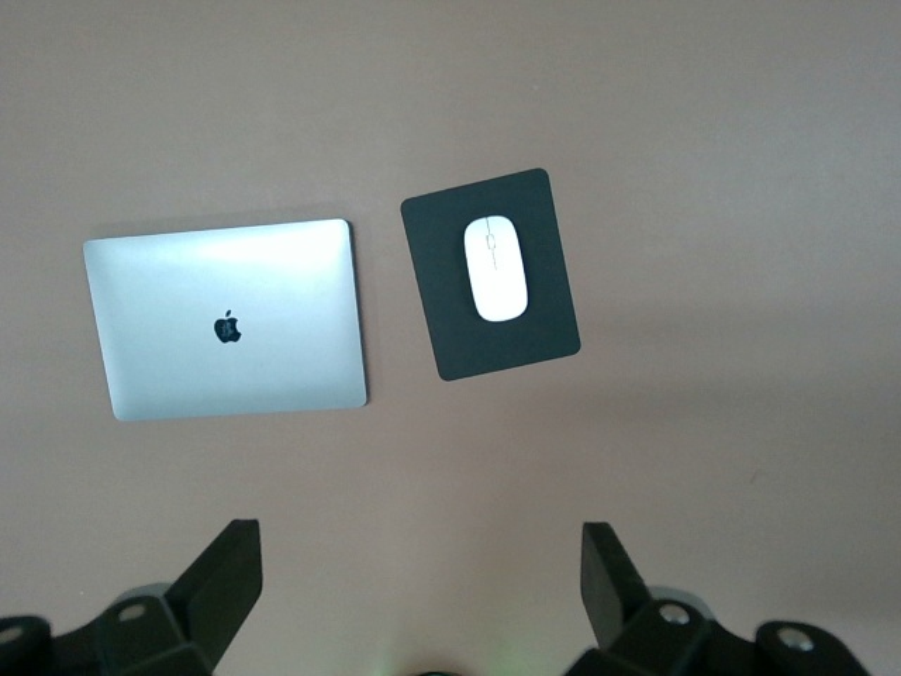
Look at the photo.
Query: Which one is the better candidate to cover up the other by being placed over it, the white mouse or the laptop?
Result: the laptop
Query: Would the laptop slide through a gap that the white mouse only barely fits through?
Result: no
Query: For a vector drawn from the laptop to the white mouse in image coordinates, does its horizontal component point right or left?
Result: right
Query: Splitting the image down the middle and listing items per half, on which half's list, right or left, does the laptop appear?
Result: left
